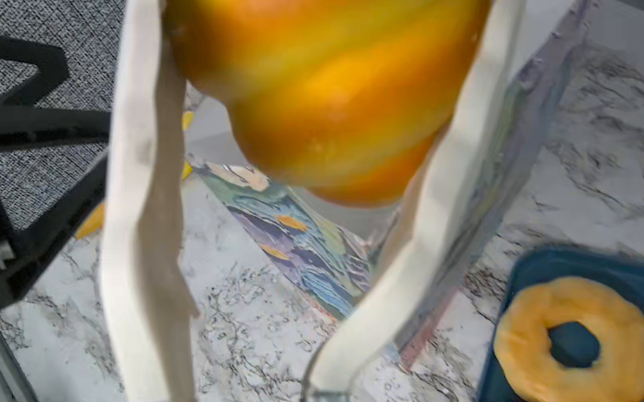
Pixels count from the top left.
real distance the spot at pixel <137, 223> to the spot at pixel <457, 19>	6.3 centimeters.
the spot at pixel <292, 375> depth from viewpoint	43.1 centimeters.
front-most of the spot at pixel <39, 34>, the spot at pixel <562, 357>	The spot at pixel <562, 357>.
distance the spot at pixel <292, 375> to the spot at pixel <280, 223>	22.5 centimeters.
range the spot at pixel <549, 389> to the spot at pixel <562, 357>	3.5 centimeters.
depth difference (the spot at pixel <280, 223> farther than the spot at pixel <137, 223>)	19.5 centimeters.
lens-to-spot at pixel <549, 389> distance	36.1 centimeters.
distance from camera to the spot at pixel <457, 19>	8.9 centimeters.
